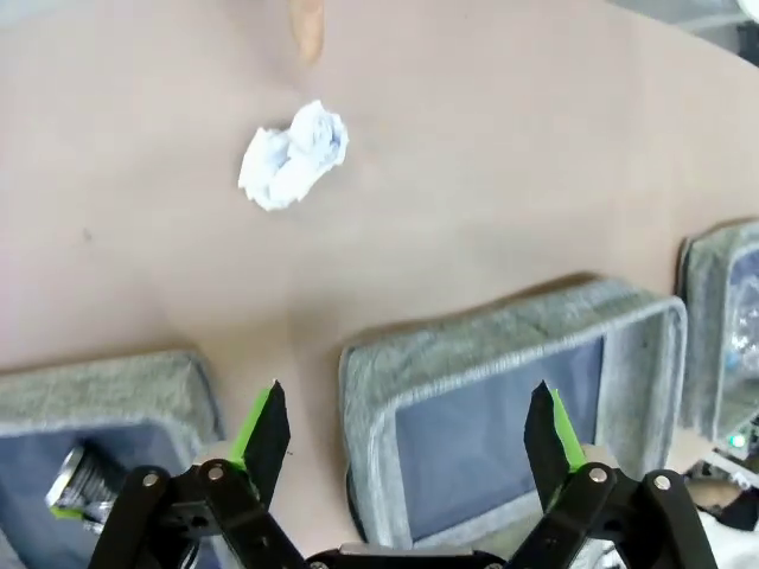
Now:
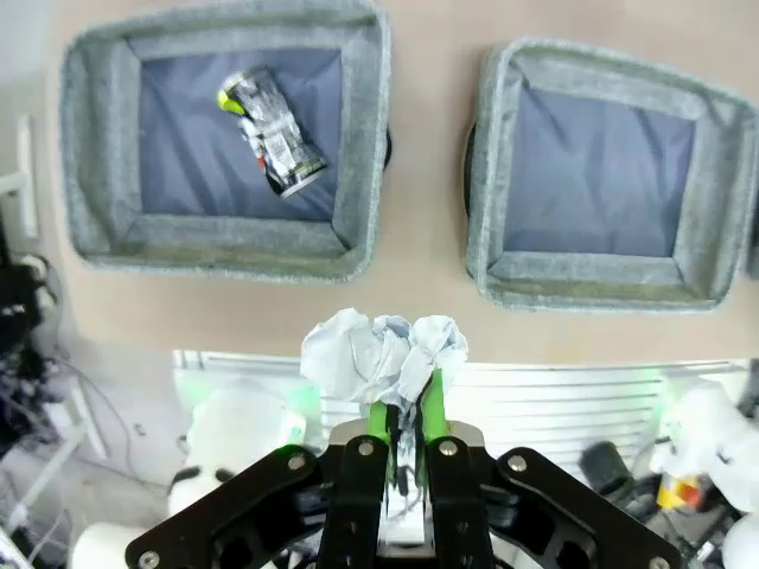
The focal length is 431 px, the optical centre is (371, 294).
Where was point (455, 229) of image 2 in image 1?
hidden
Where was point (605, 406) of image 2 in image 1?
hidden
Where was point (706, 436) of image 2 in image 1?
hidden
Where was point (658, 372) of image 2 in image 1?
hidden
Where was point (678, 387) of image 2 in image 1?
hidden
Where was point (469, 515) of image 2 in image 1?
on the gripper
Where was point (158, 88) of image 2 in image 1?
out of view
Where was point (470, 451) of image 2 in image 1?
on the gripper
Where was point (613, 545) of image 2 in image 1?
on the gripper
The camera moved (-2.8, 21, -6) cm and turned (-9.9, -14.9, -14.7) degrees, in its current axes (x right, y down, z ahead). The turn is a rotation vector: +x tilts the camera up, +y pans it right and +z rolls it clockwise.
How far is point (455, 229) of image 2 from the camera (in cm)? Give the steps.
Match in image 1: hidden, so can't triangulate
Estimated depth: about 41.8 cm
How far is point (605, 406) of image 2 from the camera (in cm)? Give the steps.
Match in image 1: hidden, so can't triangulate
Estimated depth: about 66.9 cm
